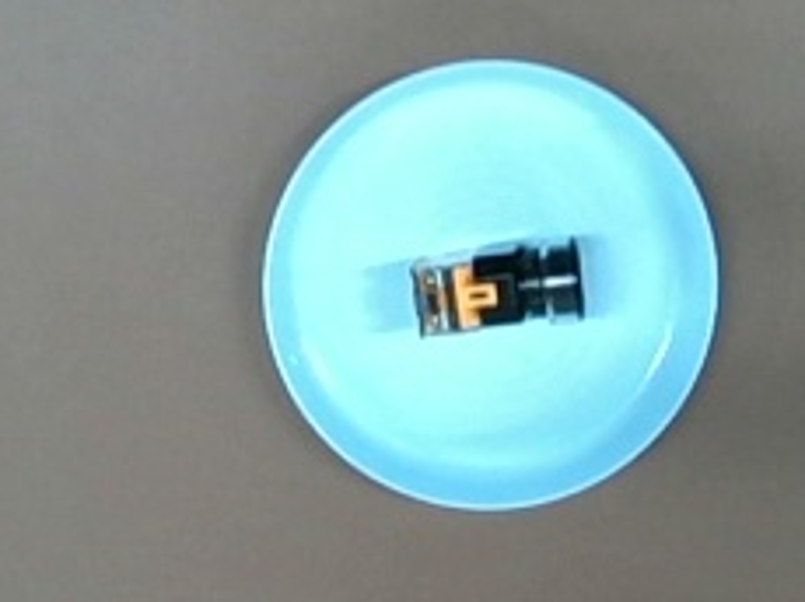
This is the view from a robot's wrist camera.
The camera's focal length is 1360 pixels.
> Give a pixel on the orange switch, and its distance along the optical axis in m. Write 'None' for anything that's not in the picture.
(498, 285), 0.533 m
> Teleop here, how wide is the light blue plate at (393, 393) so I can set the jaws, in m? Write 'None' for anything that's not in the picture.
It measures about 0.186 m.
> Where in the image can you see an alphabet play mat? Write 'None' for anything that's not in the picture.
None
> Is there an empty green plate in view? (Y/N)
N.
